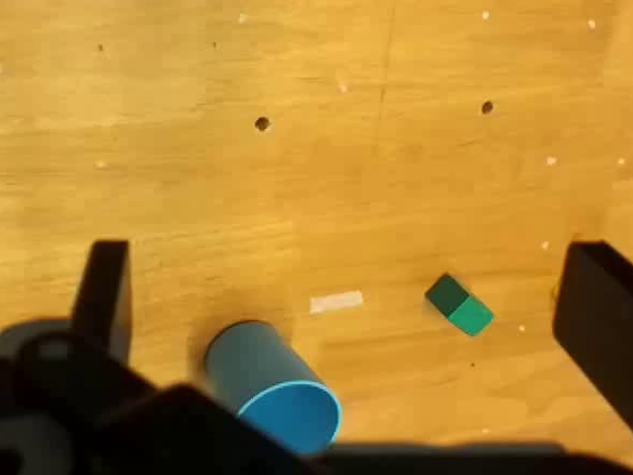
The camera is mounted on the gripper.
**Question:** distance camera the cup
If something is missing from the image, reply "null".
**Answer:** 51.5 cm.

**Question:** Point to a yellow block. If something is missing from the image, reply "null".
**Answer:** null

